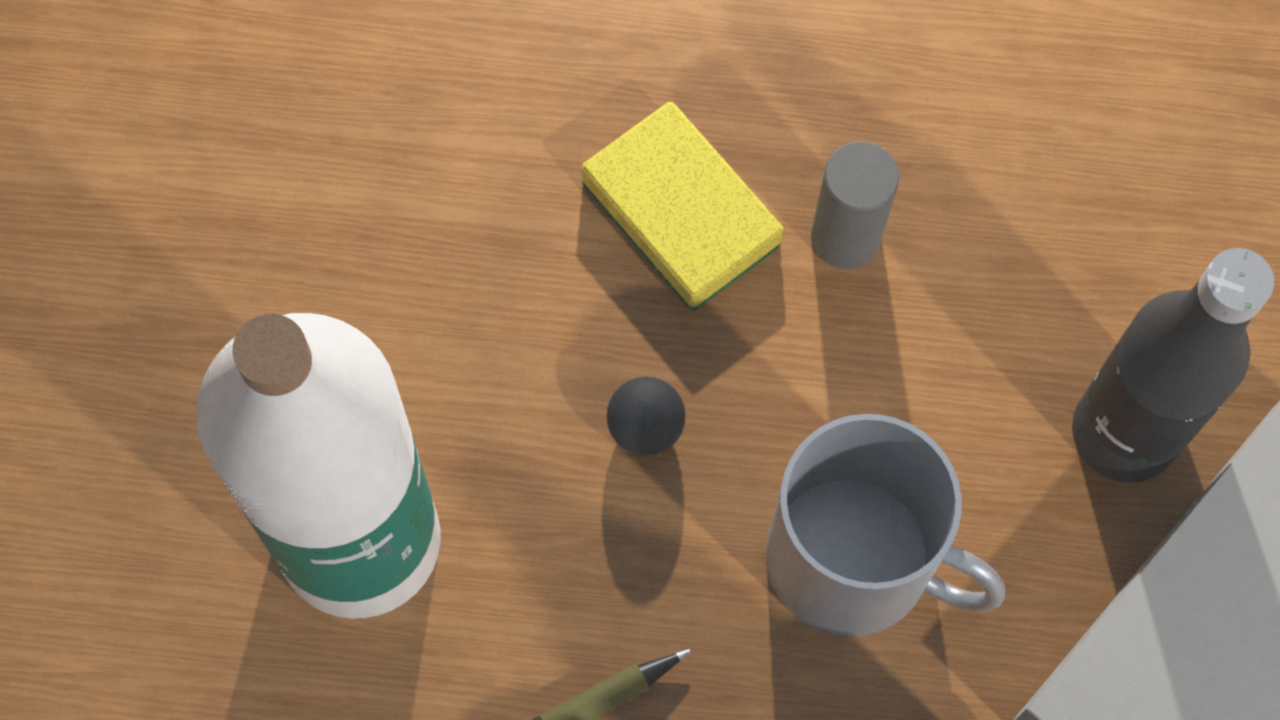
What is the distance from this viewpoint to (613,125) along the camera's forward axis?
124.1cm

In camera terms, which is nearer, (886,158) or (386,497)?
(386,497)

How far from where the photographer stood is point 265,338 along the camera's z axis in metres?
0.868

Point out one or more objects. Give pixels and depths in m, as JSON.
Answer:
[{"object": "sponge", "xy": [681, 206], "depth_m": 1.197}]

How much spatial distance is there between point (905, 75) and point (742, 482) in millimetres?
265

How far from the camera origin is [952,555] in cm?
105.9

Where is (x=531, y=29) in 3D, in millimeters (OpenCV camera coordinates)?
(-64, -194, 1261)

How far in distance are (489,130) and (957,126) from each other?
270 mm

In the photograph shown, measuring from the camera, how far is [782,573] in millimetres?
1109

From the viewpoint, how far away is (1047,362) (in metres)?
1.196

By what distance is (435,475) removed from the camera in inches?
46.16

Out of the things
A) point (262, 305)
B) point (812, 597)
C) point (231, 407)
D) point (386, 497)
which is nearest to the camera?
point (231, 407)

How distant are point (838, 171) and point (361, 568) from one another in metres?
0.326

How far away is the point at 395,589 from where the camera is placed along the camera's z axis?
1115 millimetres

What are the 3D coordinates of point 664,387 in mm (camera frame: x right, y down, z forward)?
(13, 15, 1151)

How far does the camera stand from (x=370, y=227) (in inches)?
48.01

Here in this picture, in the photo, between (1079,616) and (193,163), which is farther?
(193,163)

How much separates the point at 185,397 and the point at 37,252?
0.124 meters
